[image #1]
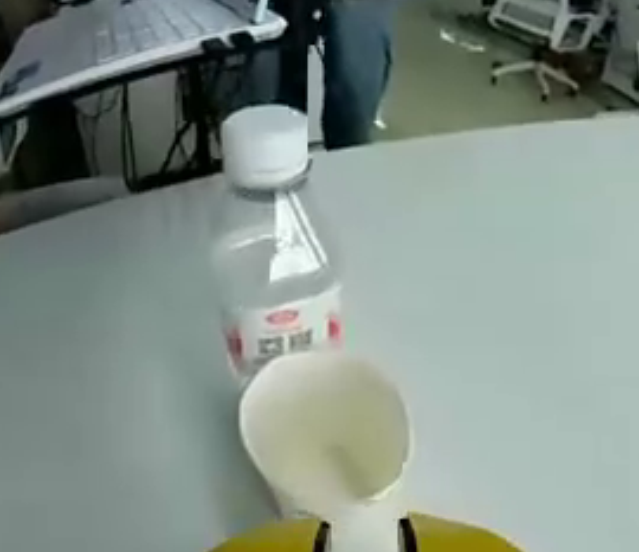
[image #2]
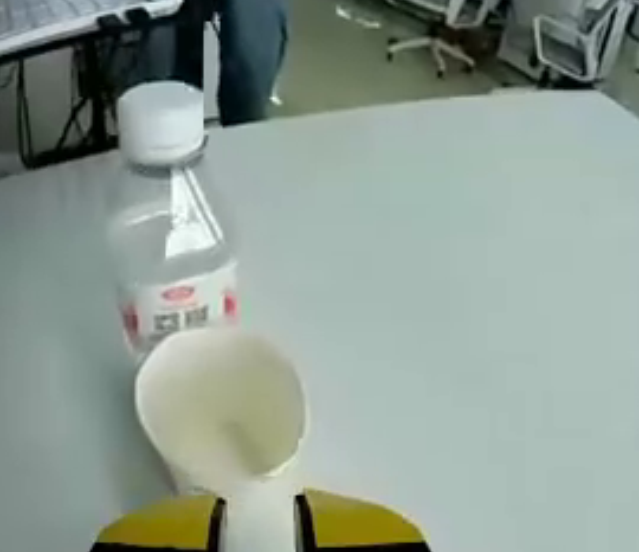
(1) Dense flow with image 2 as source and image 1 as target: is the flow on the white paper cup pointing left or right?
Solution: Right.
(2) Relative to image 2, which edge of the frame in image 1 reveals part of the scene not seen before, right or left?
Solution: Left.
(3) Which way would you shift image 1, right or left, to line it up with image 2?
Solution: Left.
